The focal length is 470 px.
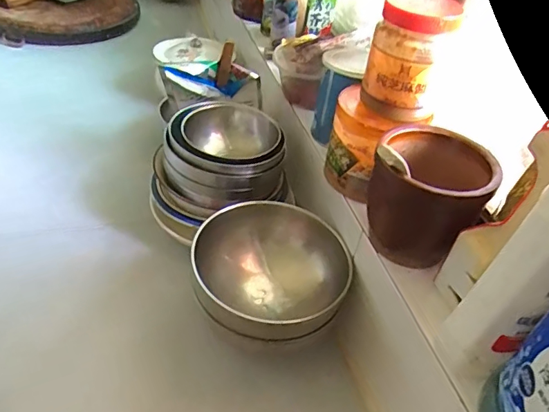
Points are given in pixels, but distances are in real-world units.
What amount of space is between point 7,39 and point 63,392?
0.87m

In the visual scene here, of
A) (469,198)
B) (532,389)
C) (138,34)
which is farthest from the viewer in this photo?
(138,34)

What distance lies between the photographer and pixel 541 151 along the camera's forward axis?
0.33 m

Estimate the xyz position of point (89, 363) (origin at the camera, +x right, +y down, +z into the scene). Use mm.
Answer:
(-203, 172, 518)

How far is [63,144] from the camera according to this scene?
794mm

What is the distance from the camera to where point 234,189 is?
22.95 inches

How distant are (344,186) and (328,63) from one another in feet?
0.50

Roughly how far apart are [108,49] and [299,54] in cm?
62.5

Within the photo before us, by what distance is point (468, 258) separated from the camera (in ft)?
1.27

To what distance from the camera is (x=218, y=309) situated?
0.47 m

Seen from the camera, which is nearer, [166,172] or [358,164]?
[358,164]

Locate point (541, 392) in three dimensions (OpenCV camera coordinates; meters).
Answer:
(0.153, 0.107, 0.272)

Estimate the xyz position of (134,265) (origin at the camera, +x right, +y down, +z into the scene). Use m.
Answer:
(-0.182, 0.077, 0.614)

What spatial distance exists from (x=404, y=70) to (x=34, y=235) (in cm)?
51.1

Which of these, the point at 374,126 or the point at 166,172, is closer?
the point at 374,126

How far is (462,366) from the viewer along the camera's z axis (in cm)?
35.4

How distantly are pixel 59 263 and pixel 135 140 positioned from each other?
0.27 meters

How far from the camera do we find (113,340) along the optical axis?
21.34 inches

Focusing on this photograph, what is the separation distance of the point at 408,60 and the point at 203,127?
0.972 feet

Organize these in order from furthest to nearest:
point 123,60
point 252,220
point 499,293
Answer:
point 123,60 → point 252,220 → point 499,293

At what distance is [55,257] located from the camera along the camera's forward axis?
61.7 centimetres

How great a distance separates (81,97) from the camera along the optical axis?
87.5 centimetres

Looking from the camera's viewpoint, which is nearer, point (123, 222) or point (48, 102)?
point (123, 222)
